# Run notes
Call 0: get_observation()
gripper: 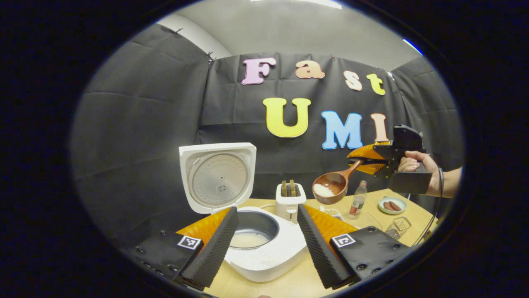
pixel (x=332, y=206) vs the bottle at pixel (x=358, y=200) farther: pixel (x=332, y=206)
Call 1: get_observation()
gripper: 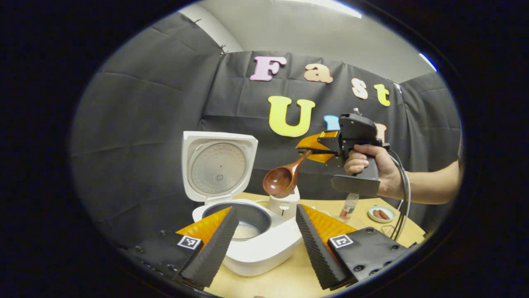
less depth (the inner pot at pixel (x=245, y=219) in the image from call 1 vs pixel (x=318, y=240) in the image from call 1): pixel (x=318, y=240) in the image from call 1
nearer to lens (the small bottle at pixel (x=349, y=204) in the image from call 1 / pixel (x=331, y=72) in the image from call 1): small bottle at pixel (x=349, y=204) in the image from call 1
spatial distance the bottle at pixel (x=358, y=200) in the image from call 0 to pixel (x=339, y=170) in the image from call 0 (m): 0.48
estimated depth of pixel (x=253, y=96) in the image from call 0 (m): 0.95
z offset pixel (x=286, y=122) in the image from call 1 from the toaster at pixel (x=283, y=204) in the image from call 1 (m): 0.43
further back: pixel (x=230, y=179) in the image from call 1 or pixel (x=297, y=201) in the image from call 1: pixel (x=297, y=201) in the image from call 1
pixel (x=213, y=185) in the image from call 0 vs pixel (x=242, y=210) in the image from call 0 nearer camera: pixel (x=213, y=185) in the image from call 0
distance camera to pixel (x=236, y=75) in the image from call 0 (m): 0.95
